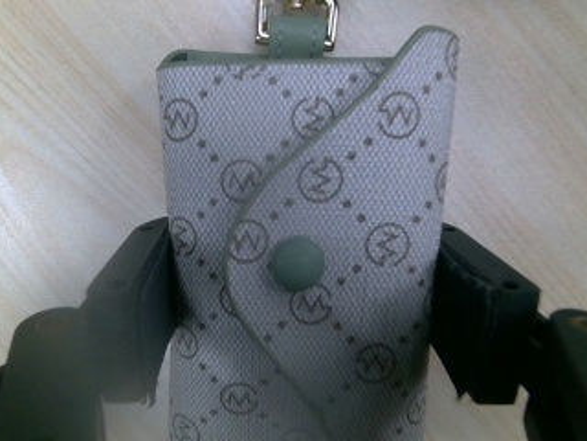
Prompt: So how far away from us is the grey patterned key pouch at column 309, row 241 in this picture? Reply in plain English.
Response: The estimated depth of the grey patterned key pouch at column 309, row 241 from the camera is 7 centimeters.

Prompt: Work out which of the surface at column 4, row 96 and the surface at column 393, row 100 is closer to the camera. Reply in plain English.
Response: In the depth comparison of the surface at column 4, row 96 and the surface at column 393, row 100, the closer one is the surface at column 393, row 100.

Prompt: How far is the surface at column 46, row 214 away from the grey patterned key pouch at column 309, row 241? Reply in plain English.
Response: The vector from the surface at column 46, row 214 to the grey patterned key pouch at column 309, row 241 has a length of 8 centimeters.

